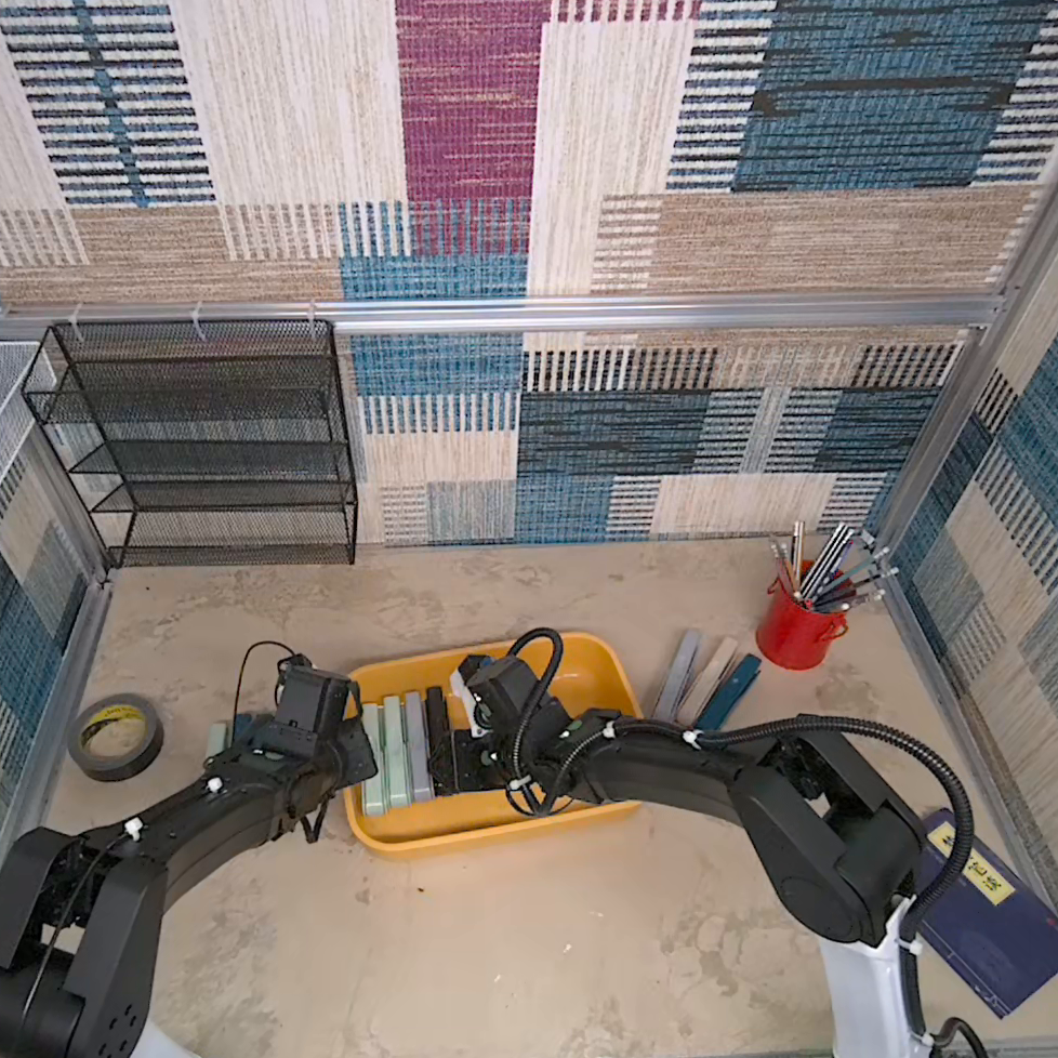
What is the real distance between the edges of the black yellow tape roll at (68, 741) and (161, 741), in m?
0.12
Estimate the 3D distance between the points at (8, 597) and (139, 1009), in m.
0.73
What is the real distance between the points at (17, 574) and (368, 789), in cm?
54.1
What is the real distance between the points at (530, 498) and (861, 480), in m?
0.48
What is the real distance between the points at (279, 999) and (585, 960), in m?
0.32
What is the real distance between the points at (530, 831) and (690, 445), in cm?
59.1
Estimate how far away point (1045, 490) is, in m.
0.92
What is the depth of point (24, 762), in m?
1.06
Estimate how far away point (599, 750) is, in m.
0.69
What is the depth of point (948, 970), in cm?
84.7
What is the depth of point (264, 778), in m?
0.65
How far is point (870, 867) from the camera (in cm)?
53.3
